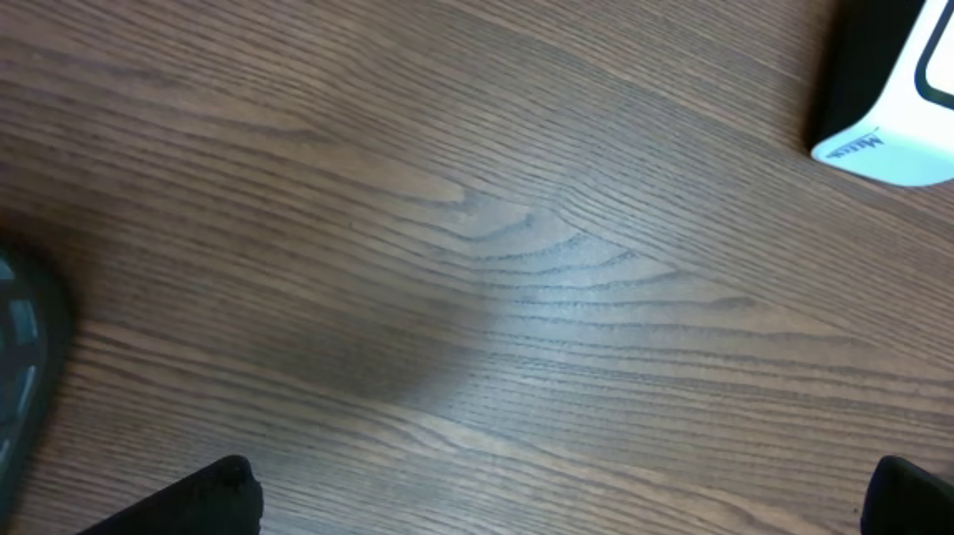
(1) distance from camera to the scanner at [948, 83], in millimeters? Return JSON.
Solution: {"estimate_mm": 269}
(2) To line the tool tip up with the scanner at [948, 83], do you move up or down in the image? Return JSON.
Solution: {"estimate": "up"}
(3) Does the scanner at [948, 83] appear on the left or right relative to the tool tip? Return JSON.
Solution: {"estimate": "right"}
